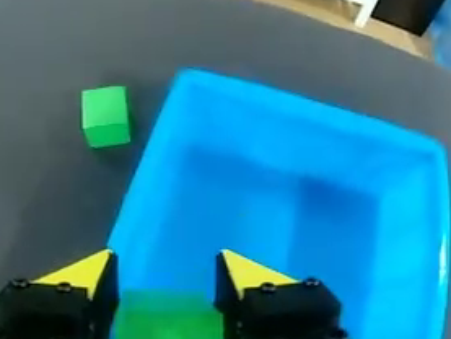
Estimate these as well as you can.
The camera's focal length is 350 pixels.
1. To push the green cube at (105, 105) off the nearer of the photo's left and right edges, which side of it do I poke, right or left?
Right.
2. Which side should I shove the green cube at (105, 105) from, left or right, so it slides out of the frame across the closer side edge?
Right.
